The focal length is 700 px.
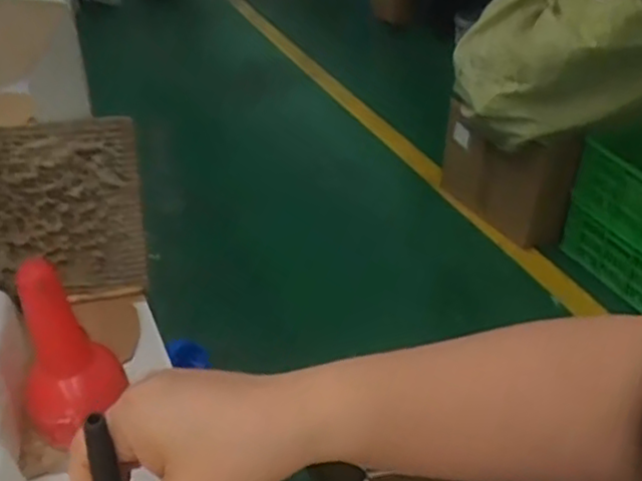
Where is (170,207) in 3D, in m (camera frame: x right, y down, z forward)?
(-0.463, -0.100, 2.123)

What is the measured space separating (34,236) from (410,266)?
59.26 inches

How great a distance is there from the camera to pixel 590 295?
6.188 feet

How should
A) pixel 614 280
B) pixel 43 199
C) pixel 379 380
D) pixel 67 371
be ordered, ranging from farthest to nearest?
pixel 614 280, pixel 43 199, pixel 67 371, pixel 379 380

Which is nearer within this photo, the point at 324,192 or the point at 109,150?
the point at 109,150

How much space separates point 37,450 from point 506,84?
1.608 meters

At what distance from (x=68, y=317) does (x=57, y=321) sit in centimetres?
1.0

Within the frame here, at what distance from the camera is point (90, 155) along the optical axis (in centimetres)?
62.4

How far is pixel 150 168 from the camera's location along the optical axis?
6.912ft

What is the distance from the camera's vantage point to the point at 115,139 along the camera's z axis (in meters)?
0.629

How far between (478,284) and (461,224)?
7.48 inches

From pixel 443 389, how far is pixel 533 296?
1694 millimetres

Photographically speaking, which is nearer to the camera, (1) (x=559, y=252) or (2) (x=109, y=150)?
(2) (x=109, y=150)

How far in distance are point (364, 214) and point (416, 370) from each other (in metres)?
1.624

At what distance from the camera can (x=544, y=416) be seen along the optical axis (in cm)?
34.3

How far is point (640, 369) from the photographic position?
0.343 metres

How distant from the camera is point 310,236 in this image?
81.52 inches

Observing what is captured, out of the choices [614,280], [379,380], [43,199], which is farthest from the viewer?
[614,280]

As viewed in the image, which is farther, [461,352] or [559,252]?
[559,252]

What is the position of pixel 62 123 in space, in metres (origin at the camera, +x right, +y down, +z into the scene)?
(-0.229, -0.104, 0.611)

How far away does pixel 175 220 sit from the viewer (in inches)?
83.93

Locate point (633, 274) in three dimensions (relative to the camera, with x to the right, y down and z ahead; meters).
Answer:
(0.761, 0.082, 1.740)

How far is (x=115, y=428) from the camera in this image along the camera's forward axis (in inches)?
13.10
